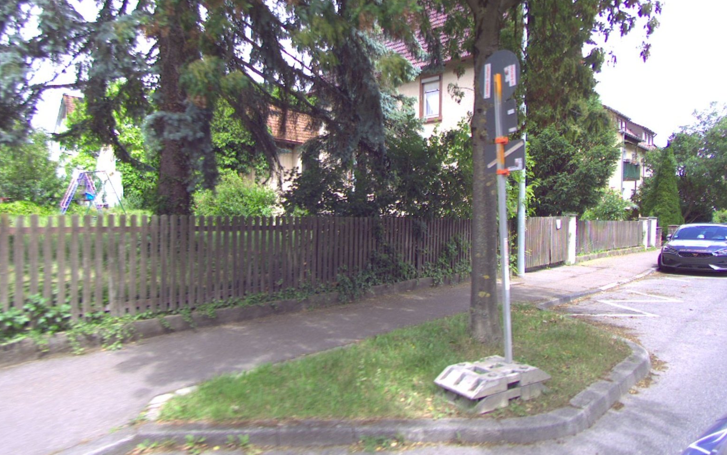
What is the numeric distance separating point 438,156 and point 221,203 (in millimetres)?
11252

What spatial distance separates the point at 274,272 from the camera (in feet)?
23.0

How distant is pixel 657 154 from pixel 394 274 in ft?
108

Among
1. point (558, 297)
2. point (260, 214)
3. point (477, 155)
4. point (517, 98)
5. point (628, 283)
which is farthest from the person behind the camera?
point (628, 283)

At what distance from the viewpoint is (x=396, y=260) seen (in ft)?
27.4

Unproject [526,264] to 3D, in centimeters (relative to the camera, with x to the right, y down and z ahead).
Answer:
(392, 84, 1169)

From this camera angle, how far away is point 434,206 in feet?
29.6

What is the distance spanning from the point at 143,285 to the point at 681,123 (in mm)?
34146

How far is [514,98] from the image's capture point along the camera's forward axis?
3.77 m

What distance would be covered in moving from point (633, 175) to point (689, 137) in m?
3.75

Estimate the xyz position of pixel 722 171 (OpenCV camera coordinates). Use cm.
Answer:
(2281, -350, 3159)

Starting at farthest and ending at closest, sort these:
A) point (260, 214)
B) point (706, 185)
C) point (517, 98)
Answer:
1. point (706, 185)
2. point (260, 214)
3. point (517, 98)

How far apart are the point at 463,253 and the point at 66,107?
756cm

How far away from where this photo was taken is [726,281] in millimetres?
11898

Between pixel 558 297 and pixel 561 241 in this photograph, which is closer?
pixel 558 297

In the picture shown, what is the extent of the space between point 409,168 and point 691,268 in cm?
1121

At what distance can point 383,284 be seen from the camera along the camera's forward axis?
26.1 ft

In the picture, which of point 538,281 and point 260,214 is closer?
point 260,214

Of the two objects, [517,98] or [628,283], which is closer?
[517,98]

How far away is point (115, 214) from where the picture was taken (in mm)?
4707

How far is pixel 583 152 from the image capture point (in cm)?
1455

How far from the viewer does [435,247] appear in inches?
365

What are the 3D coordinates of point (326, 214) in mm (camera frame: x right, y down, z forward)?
(-570, -194, 7073)
